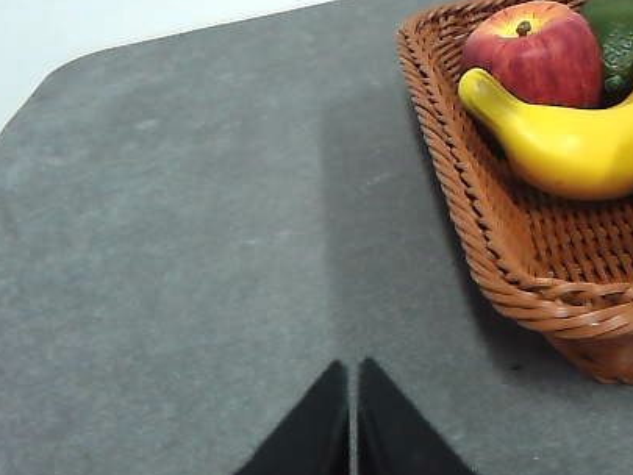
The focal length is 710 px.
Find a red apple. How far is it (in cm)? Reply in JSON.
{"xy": [538, 46], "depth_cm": 33.2}
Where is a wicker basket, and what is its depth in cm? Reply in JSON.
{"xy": [629, 310], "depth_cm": 20.5}
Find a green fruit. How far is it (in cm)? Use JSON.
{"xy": [625, 14], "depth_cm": 37.5}
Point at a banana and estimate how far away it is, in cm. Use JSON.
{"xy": [577, 153], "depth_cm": 29.5}
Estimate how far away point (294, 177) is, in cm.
42.8
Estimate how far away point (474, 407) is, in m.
0.260
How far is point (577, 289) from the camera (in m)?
0.209
